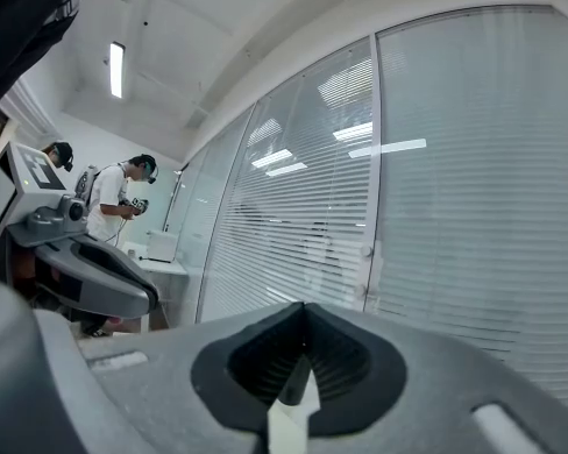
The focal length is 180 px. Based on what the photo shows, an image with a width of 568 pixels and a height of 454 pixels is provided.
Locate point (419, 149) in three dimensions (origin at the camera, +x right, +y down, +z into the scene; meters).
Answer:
(0.382, -0.217, 0.389)

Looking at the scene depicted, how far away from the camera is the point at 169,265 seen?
1520 millimetres

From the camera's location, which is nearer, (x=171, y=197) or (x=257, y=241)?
(x=257, y=241)

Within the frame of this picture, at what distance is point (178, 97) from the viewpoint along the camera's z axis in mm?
2553

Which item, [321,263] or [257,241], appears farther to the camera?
[257,241]

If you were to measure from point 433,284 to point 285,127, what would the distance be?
971 millimetres

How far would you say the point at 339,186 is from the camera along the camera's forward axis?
0.568m

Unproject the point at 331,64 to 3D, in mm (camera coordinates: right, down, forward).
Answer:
(264, -959, 780)

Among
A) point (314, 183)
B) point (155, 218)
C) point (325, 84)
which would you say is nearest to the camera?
point (314, 183)

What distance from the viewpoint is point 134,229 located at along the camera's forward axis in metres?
2.931

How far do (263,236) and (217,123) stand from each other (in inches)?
85.08

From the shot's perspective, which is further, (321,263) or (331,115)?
(331,115)

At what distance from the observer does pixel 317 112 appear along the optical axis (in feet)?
2.457

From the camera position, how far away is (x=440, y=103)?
34.7 centimetres

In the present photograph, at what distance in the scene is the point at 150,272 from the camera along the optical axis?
4.549 ft

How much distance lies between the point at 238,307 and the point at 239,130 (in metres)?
1.404

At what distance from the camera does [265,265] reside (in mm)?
737

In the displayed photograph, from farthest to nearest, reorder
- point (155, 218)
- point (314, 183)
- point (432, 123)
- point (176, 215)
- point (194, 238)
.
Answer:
point (155, 218), point (176, 215), point (194, 238), point (314, 183), point (432, 123)

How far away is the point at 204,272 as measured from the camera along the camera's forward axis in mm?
1179

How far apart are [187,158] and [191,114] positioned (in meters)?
0.979

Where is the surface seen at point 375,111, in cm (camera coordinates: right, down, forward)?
(32.8, -42.0, 51.5)

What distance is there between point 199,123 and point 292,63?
120.76 inches

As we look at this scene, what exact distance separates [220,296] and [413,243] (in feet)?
3.143
